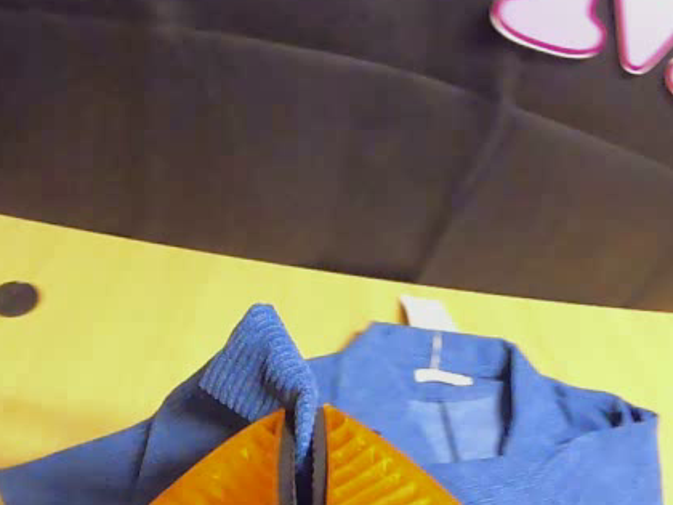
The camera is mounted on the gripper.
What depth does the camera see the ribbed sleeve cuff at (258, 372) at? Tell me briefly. The depth is 166 mm.
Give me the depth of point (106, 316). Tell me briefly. Its depth is about 465 mm.
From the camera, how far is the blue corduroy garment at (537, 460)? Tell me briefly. About 376 mm from the camera.
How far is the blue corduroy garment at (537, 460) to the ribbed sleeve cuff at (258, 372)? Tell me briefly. Just about 326 mm.
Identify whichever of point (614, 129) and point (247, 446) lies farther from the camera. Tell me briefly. Probably point (614, 129).
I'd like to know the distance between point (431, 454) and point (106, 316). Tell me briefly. Roughly 334 mm.
